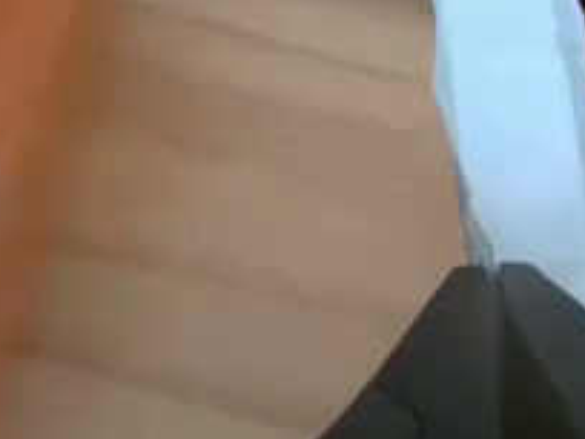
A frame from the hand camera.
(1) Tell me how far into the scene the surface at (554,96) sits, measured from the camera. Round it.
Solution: roughly 12 cm
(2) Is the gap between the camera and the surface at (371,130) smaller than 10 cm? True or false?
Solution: false
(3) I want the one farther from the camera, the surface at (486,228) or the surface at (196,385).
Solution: the surface at (196,385)
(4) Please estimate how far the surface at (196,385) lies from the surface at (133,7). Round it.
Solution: roughly 10 cm
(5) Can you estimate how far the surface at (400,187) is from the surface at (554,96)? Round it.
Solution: roughly 13 cm
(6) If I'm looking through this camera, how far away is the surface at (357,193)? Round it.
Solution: roughly 24 cm
